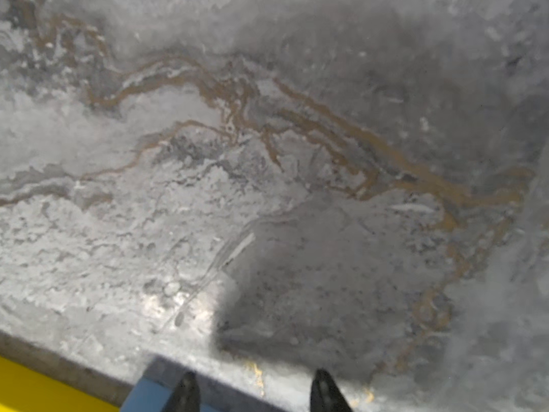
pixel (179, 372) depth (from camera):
110 mm
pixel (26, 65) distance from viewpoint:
94 mm
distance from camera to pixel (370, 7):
84 mm
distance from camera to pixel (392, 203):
93 mm
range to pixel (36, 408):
104 mm
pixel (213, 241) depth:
100 mm
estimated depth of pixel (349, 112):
89 mm
